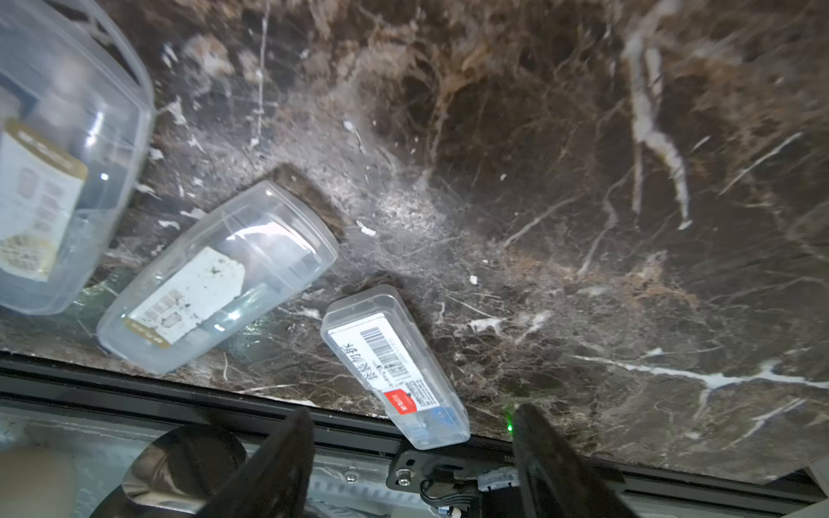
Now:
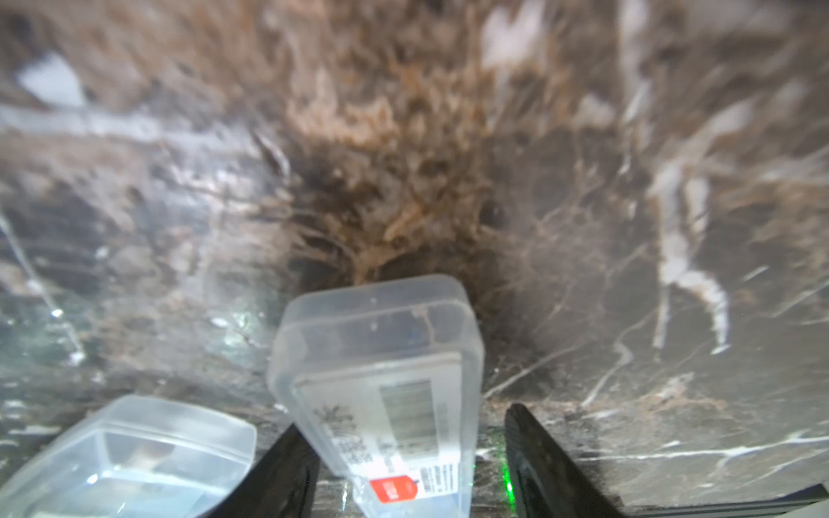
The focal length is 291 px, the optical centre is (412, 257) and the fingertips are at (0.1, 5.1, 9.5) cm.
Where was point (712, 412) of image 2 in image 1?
[686, 310]
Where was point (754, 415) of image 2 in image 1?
[724, 324]
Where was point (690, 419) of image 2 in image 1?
[668, 317]
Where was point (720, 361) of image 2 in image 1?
[686, 240]
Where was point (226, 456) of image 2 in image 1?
[317, 259]
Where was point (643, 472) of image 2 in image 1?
[632, 395]
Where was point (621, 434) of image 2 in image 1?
[610, 326]
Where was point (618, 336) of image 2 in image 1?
[606, 193]
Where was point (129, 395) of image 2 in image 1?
[267, 181]
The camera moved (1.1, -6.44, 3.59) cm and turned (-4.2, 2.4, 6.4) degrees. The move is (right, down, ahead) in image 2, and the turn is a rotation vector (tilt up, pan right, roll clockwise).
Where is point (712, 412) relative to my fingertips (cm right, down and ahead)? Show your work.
In image 1: (686, 310)
Lens distortion: small
With the camera's turn undone = (686, 310) rotated by (4.2, -2.4, -6.4) degrees = (665, 258)
Shift in y = 258 - 412 = -154 px
Pixels from centre = 258 - 257 = 1 px
Depth = (focal length · move down - pixels from centre · move ahead) / shift = (291 · (-6.44) - 1 · 3.59) / (-154) = (-1874.04 - 3.59) / (-154) = -1877.63 / (-154) = 12.2 cm
Right of the camera ≈ 12.6 cm
Down from the camera ≈ 6.0 cm
Offset = (right, down, depth) - fingertips = (12.6, 6.0, 12.2) - (0.1, 5.1, 9.5) = (12.5, 0.9, 2.7) cm
Would closing now pinch that exact spot? no
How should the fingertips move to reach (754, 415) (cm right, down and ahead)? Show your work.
In image 1: (724, 324)
Lens distortion: small
With the camera's turn undone = (724, 324) rotated by (4.2, -2.4, -6.4) degrees = (700, 267)
Shift in y = 267 - 415 = -148 px
Pixels from centre = 267 - 257 = 10 px
Depth = (focal length · move down - pixels from centre · move ahead) / shift = (291 · (-6.44) - 10 · 3.59) / (-148) = (-1874.04 - 35.9) / (-148) = -1909.94 / (-148) = 12.9 cm
Right of the camera ≈ 15.2 cm
Down from the camera ≈ 6.6 cm
Offset = (right, down, depth) - fingertips = (15.2, 6.6, 12.9) - (0.1, 5.1, 9.5) = (15.1, 1.5, 3.4) cm
Would closing now pinch that exact spot? no
